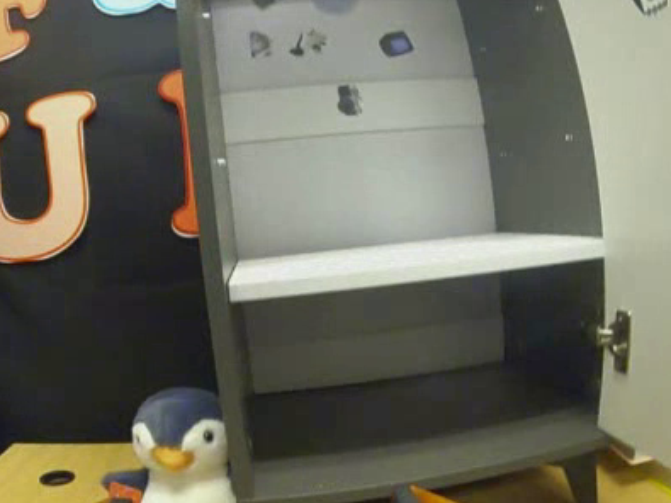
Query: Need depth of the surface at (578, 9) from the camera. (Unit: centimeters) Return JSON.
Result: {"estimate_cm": 43.6}
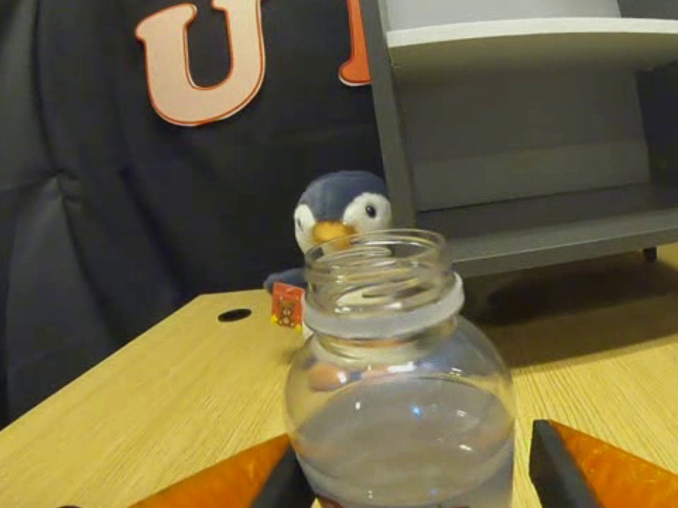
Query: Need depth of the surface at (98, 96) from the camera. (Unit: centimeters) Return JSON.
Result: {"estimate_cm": 93.1}
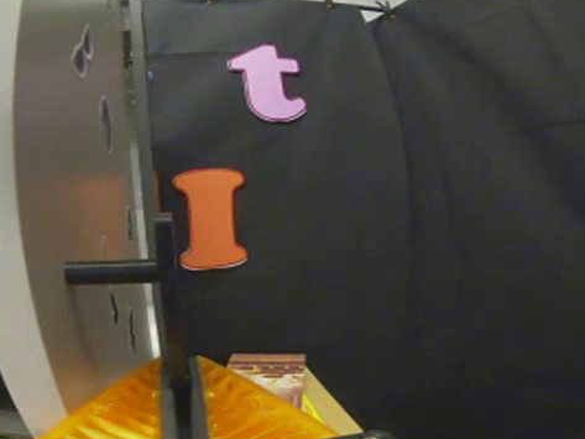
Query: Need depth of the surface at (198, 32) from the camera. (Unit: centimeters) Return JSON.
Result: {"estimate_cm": 98.4}
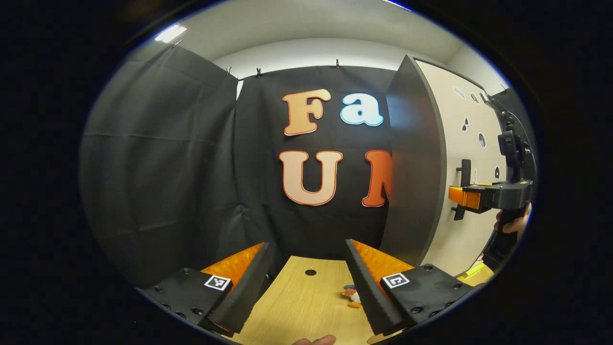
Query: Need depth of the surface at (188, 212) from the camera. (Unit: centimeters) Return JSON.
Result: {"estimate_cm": 53.7}
